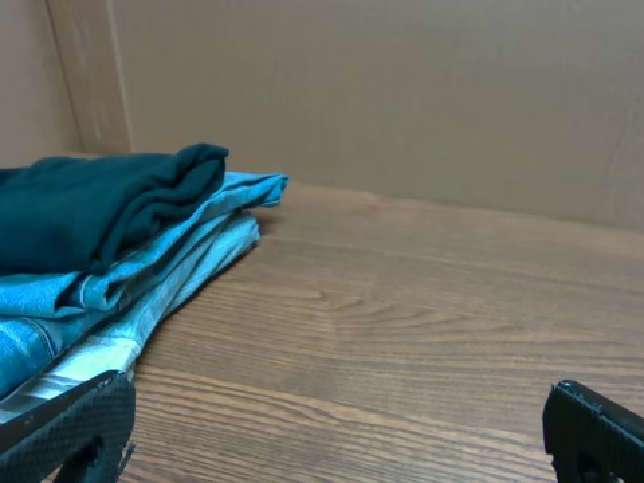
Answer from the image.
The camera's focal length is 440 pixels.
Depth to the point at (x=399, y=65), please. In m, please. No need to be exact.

0.54 meters

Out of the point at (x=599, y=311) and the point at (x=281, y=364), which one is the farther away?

The point at (x=599, y=311)

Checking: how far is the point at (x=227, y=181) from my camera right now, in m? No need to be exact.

0.42 meters

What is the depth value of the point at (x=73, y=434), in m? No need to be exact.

0.08 meters

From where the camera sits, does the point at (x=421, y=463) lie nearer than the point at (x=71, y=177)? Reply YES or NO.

YES

